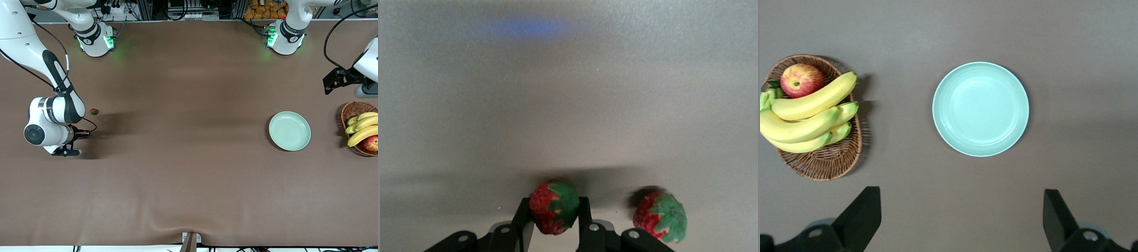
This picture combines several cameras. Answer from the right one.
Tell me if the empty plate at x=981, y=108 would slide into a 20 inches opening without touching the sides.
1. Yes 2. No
1

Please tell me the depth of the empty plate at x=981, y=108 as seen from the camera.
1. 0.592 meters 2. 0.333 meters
1

